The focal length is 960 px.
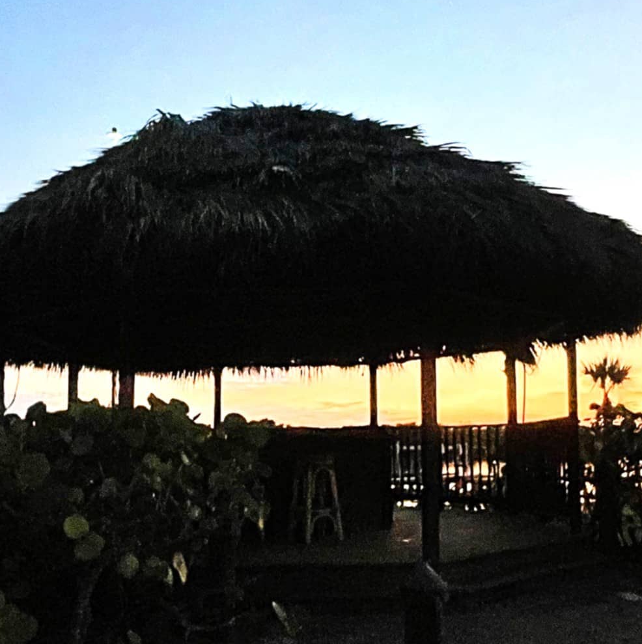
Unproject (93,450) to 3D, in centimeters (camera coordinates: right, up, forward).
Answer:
(-88, -49, 373)

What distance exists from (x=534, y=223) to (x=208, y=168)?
2.60 m

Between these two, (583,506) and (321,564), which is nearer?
(321,564)

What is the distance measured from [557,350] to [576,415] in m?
2.22

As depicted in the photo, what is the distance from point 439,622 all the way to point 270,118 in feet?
20.6

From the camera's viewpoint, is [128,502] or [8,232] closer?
[128,502]

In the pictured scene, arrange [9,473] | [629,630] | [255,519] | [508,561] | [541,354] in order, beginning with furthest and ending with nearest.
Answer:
[541,354], [508,561], [629,630], [255,519], [9,473]

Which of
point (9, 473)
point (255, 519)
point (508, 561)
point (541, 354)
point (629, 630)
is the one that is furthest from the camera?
point (541, 354)

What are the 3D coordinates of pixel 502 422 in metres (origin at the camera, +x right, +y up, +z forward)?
(2.31, -1.27, 12.41)

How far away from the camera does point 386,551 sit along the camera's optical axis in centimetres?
780

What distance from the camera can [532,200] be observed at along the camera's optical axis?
729cm

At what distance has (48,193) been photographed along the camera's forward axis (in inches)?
294

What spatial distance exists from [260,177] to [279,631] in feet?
10.9

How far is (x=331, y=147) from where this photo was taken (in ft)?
26.1

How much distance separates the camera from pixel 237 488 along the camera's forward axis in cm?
411

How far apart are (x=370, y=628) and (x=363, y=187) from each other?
303 cm

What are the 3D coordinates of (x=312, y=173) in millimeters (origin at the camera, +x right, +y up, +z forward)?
(-69, 1156, 7413)

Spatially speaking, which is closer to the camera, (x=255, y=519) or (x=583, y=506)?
(x=255, y=519)

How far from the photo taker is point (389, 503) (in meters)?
9.67

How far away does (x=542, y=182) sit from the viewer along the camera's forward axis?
8.55m

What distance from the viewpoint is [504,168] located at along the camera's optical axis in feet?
27.7

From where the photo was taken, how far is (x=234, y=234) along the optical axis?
262 inches

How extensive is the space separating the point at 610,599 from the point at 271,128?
4.92 meters
